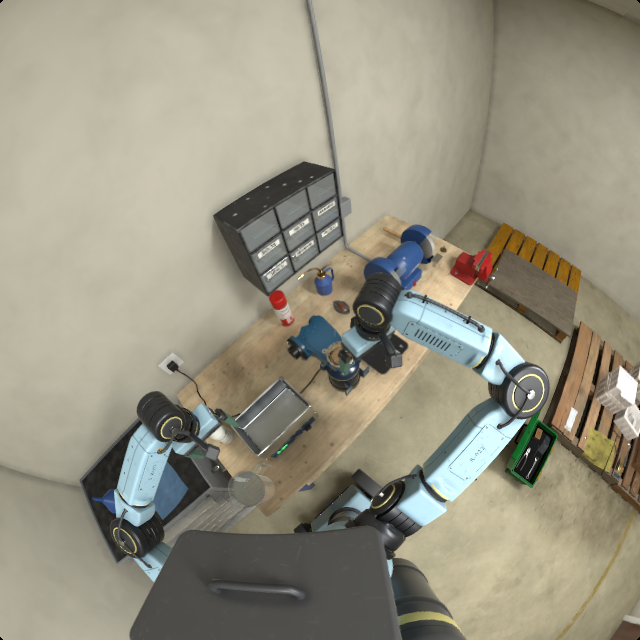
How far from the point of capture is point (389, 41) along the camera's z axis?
0.71 meters

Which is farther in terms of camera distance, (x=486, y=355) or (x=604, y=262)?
(x=604, y=262)

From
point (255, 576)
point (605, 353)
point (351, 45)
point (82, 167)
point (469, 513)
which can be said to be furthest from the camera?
point (605, 353)

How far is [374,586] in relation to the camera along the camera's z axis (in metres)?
0.17

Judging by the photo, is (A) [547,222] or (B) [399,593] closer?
(B) [399,593]

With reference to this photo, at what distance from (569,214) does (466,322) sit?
2958 mm

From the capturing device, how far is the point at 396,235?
1346mm

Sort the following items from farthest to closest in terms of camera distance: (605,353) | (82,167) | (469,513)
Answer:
(605,353), (469,513), (82,167)

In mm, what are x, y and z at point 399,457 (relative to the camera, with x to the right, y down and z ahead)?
(520, 899, 1570)

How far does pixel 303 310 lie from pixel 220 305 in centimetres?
37.3

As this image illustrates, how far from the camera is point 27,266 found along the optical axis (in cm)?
38.8

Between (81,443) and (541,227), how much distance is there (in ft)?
13.34

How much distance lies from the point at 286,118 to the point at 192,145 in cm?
33.5

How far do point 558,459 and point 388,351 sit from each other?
2.07 meters

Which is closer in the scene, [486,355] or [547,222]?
[486,355]

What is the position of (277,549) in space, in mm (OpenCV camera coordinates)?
(-51, 274, 240)

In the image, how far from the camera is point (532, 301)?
6.041ft

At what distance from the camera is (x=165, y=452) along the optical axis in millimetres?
390

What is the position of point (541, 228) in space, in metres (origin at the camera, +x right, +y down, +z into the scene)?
(2.474, -1.022, 2.203)

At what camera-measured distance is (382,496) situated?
1.420 ft

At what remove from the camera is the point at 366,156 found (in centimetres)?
109.6

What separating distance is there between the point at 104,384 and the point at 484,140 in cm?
353.8

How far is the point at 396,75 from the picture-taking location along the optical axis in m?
0.87
